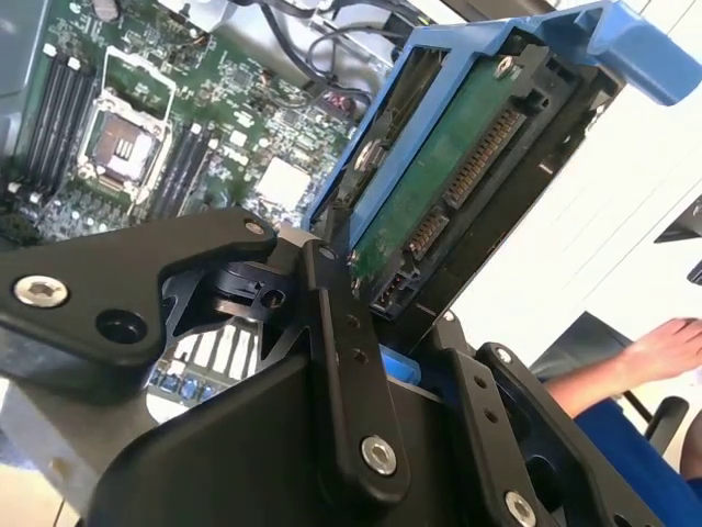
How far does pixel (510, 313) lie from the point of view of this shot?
62.0 cm
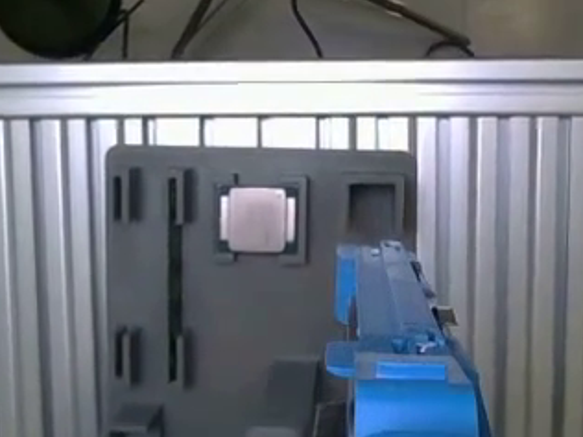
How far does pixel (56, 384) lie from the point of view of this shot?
51.3 cm
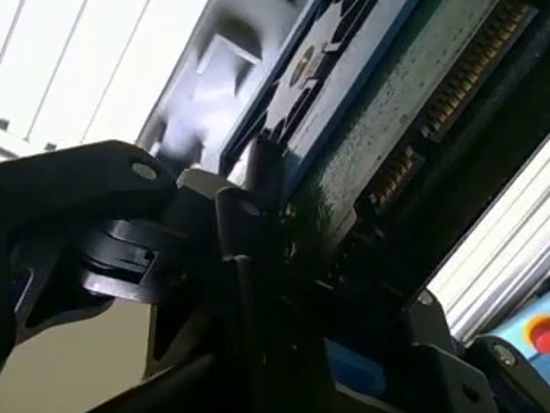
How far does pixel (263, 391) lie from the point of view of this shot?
7.7 cm
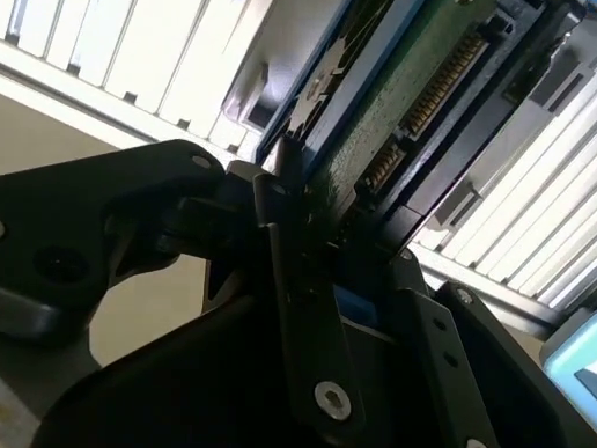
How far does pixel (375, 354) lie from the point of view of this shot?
9.2 cm
